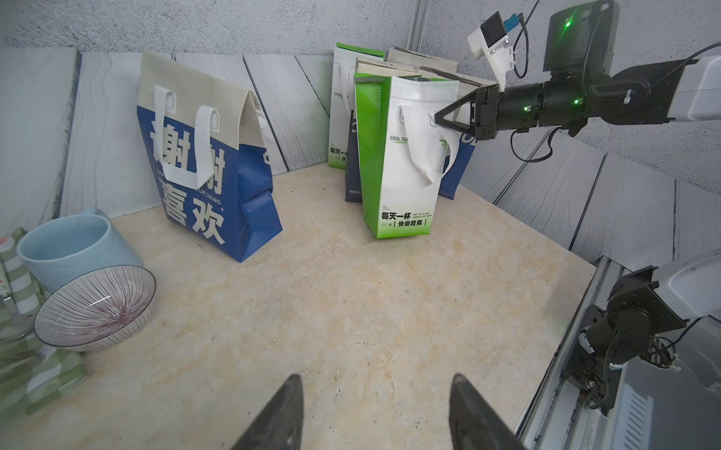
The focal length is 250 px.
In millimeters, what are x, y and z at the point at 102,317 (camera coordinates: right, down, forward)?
(-342, 99, 323)

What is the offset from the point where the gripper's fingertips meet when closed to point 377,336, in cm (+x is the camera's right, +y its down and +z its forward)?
(1.5, 9.8, 30.0)

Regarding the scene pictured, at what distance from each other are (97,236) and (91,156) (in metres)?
0.152

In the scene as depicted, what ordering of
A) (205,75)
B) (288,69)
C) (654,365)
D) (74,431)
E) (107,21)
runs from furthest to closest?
(288,69), (654,365), (107,21), (205,75), (74,431)

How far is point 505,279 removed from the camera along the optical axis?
1.754 ft

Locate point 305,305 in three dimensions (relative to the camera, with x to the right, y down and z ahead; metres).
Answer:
(-0.101, 0.107, 0.410)

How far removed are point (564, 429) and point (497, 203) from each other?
1.897 ft

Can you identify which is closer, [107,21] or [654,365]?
[107,21]

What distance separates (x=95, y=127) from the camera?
1.324ft

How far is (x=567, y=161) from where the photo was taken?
24.87 inches

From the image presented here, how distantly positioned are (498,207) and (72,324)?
927 mm

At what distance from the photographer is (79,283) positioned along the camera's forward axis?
0.312 meters

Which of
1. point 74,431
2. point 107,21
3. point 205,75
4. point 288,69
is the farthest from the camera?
point 288,69

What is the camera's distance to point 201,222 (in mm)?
424

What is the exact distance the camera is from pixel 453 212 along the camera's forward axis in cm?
67.6

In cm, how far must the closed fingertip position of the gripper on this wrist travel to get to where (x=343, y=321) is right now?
32.0

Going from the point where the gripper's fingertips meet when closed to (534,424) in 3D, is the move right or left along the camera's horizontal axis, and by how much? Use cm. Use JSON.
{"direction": "right", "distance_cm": 23.2}

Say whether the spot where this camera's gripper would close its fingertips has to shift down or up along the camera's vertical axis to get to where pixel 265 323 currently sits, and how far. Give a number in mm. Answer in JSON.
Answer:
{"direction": "down", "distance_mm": 73}

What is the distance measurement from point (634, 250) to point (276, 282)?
80.4cm

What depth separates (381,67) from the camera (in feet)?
1.562

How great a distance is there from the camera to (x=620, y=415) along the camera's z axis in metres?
0.369

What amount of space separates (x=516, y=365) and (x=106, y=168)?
2.480 ft

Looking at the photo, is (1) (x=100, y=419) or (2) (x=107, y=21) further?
(2) (x=107, y=21)

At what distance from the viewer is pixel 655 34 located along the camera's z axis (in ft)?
1.507

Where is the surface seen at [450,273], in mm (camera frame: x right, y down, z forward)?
(170, 74, 521)

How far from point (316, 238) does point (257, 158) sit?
0.599ft

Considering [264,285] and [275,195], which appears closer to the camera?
[264,285]
